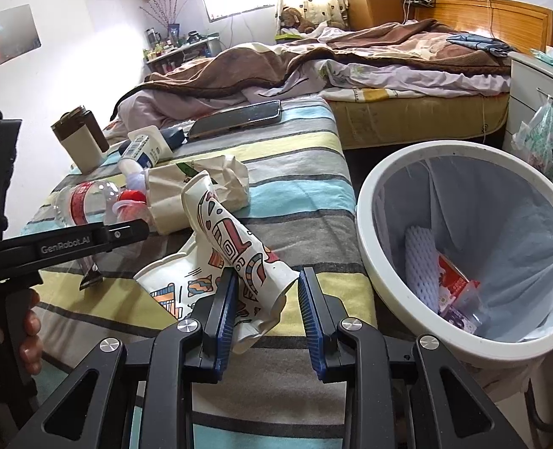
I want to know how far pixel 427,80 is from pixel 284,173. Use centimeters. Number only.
77.4
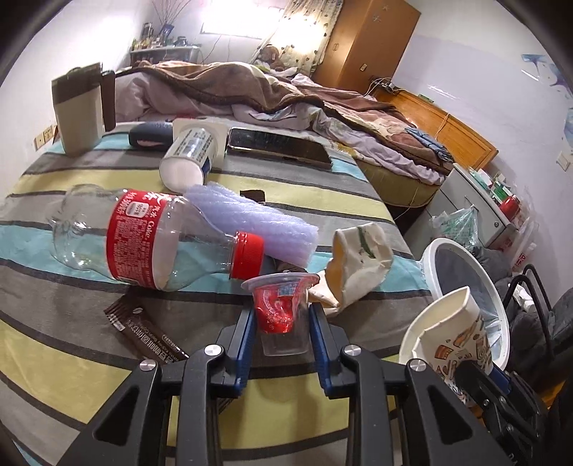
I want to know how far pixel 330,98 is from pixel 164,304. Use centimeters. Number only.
165.4
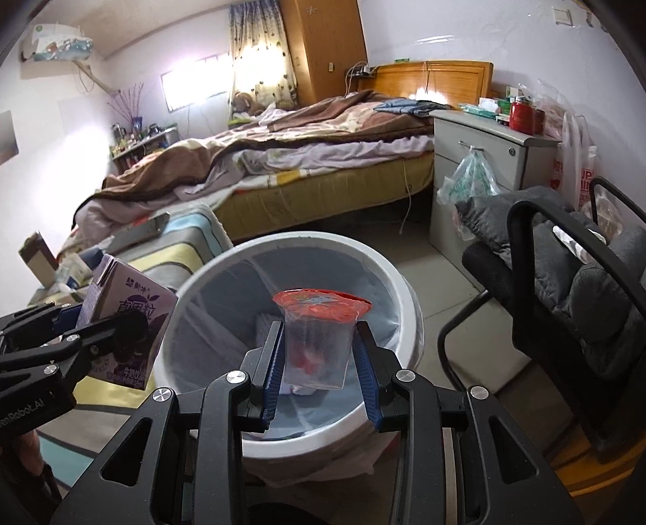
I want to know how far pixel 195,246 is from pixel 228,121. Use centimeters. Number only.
251.4
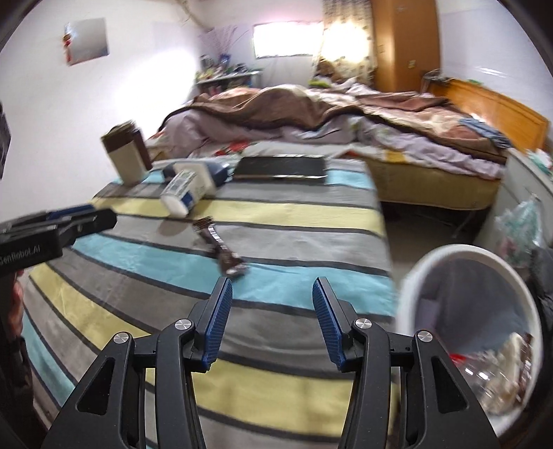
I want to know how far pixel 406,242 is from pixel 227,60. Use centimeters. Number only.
285.4
